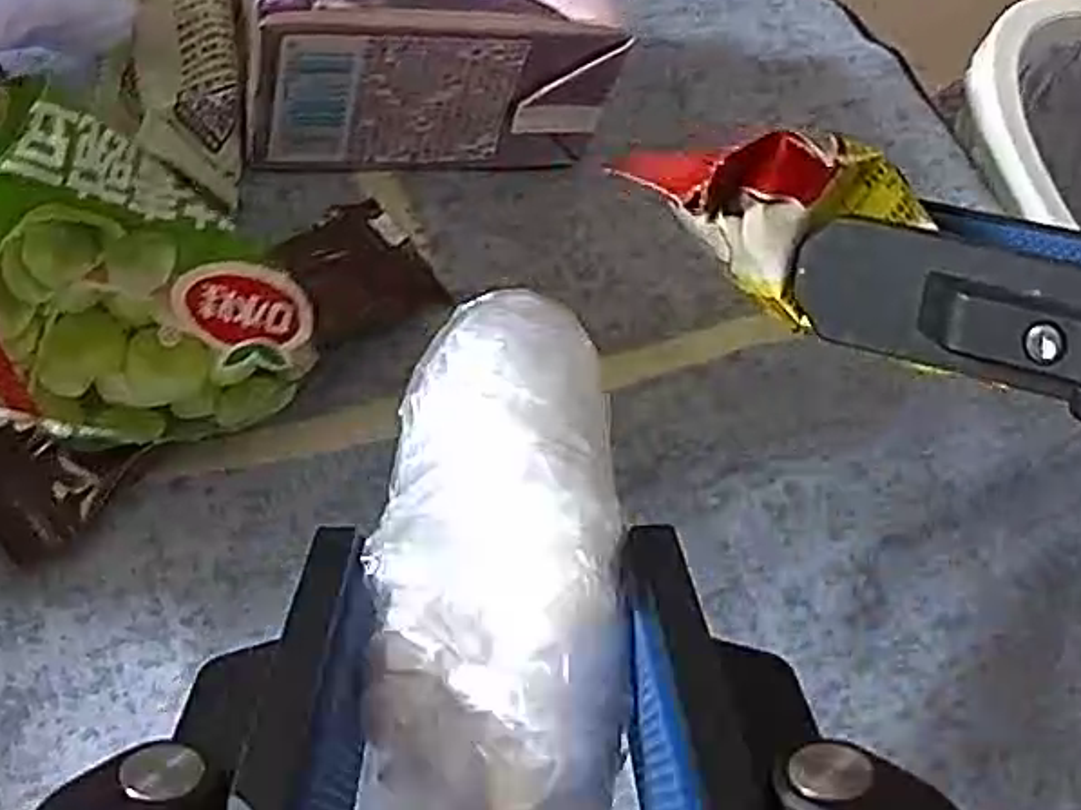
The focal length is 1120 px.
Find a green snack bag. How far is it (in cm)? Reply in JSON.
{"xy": [86, 298], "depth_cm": 14.5}
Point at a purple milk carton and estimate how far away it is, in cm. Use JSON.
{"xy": [419, 19], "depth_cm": 19.4}
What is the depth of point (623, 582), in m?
0.113
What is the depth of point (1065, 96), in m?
0.396
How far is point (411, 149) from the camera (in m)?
0.217
